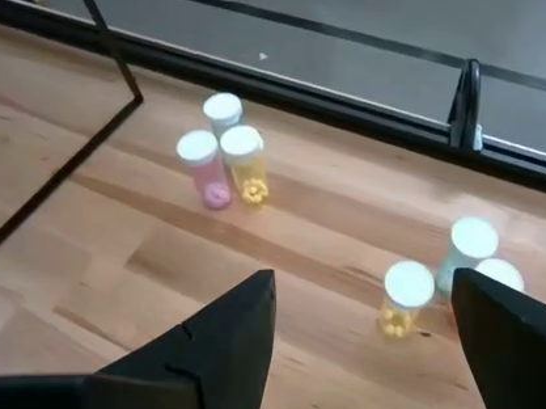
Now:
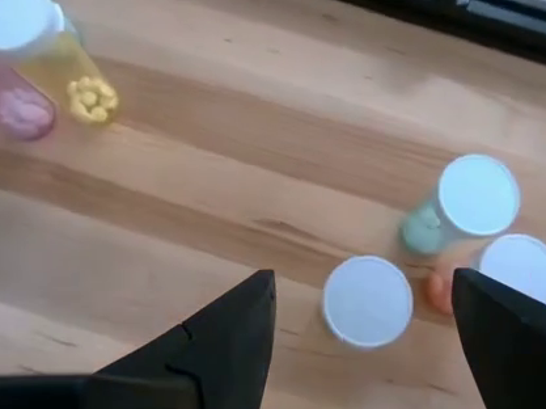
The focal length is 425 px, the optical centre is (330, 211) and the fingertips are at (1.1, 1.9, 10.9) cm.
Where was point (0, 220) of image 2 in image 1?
[194, 252]
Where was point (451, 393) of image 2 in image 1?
[467, 391]
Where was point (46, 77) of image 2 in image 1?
[239, 175]
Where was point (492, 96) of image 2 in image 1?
[502, 207]
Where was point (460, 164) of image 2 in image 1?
[462, 223]
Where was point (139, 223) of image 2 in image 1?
[273, 260]
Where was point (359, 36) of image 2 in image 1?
[415, 168]
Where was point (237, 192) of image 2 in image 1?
[335, 249]
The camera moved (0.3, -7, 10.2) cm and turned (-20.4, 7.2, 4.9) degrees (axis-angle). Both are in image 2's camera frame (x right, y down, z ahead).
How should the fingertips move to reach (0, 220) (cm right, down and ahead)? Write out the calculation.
In image 1: (194, 252)
Lens distortion: small
Corrected for the turn = (194, 252) rotated by (20.4, -7.2, -4.9) degrees = (125, 111)
Shift in x = 125 - 0 = 125 px
Pixels from centre = 125 - 330 = -205 px
Depth = (focal length · move right - pixels from centre · move ahead) / shift = (425 · 0.3 - (-205) · 10.2) / 125 = (127.5 - (-2091)) / 125 = 2218.5 / 125 = 17.7 cm
Right of the camera ≈ -13.9 cm
Down from the camera ≈ 0.4 cm
Offset = (right, down, depth) - fingertips = (-13.9, 0.4, 17.7) - (1.1, 1.9, 10.9) = (-15.0, -1.5, 6.8) cm
Between the fingers? no
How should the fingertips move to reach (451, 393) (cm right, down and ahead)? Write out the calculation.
In image 1: (467, 391)
Lens distortion: small
Corrected for the turn = (467, 391) rotated by (20.4, -7.2, -4.9) degrees = (409, 218)
Shift in y = 218 - 393 = -175 px
Pixels from centre = 218 - 211 = 7 px
Depth = (focal length · move down - pixels from centre · move ahead) / shift = (425 · (-7) - 7 · 10.2) / (-175) = (-2975 - 71.4) / (-175) = -3046.4 / (-175) = 17.4 cm
Right of the camera = (x - centre x) · depth / focal length = (451 - 330) · 17.4 / 425 = 5.0 cm
Down from the camera = (y - centre y) · depth / focal length = (393 - 211) · 17.4 / 425 = 7.5 cm
Offset = (right, down, depth) - fingertips = (5.0, 7.5, 17.4) - (1.1, 1.9, 10.9) = (3.9, 5.6, 6.5) cm
Between the fingers? no
